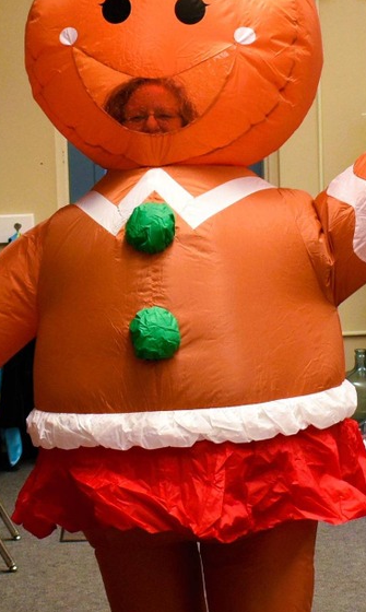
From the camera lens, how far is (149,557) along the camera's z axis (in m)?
2.05

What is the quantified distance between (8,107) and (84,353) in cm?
314

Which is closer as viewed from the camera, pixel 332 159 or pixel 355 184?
pixel 355 184

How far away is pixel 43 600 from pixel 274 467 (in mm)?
1475

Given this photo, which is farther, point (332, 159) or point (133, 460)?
point (332, 159)

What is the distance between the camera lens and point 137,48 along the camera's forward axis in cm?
186

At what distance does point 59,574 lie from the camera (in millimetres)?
3300

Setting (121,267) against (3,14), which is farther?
(3,14)

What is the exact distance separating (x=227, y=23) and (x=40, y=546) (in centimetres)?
224

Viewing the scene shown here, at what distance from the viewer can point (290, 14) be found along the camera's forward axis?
6.24 ft

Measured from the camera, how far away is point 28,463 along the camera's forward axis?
4666 millimetres

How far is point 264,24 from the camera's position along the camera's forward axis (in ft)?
6.13

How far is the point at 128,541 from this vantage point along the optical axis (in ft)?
6.65

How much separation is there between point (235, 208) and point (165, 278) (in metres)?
0.20

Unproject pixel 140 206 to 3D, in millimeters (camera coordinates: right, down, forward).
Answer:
(-77, -181, 1879)

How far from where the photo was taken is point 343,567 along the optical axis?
10.9 ft

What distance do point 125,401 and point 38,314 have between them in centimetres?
30

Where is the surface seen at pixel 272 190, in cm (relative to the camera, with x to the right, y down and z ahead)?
(17, -22, 201)

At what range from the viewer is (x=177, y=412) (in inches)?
71.3

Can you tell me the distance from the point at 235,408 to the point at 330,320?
288 millimetres

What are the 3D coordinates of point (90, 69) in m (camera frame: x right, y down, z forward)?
(-0.17, -0.44, 1.89)
